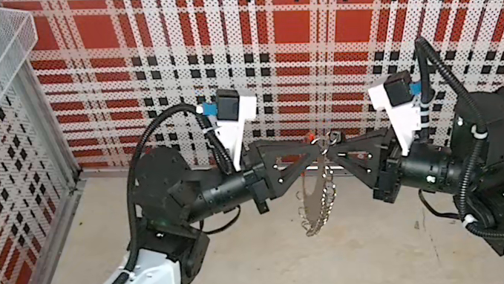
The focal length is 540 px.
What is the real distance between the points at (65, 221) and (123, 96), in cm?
30.5
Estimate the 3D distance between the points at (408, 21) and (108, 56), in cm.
58.3
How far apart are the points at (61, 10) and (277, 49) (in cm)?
39.8
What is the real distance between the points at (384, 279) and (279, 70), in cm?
46.9
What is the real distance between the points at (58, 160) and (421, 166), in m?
0.89
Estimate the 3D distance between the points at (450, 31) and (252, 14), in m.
0.38
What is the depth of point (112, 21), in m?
1.01
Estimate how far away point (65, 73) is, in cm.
109.4
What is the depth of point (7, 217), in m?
1.05
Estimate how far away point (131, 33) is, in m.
1.03
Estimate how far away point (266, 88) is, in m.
1.14
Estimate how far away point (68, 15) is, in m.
0.99
